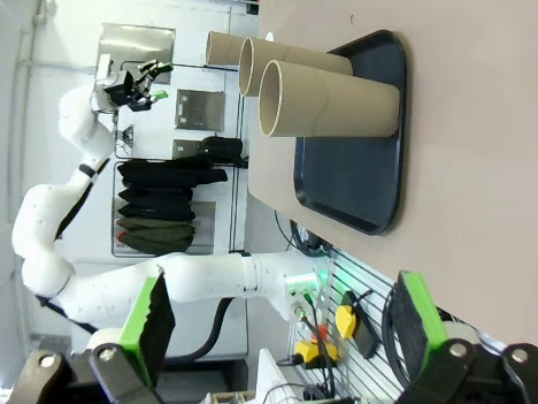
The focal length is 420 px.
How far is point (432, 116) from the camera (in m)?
0.428
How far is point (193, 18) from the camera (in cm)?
418.4
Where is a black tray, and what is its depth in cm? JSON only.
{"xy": [346, 176], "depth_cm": 61.5}
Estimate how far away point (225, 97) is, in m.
4.264
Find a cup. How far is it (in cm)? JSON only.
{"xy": [306, 101], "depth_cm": 43.2}
